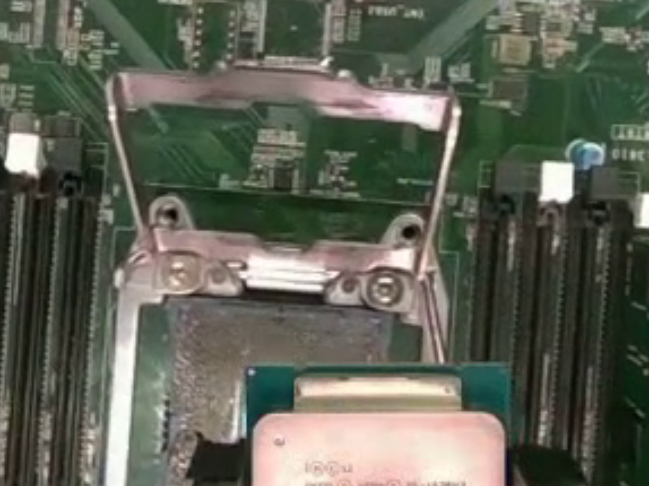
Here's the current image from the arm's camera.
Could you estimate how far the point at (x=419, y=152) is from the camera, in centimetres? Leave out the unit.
20.8

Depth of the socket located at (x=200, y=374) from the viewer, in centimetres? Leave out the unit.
21.0

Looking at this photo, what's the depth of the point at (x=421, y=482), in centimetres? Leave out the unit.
15.5

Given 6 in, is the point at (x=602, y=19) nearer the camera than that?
no

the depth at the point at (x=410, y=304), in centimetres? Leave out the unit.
20.6

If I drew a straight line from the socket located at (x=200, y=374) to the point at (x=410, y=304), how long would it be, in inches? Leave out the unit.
2.0

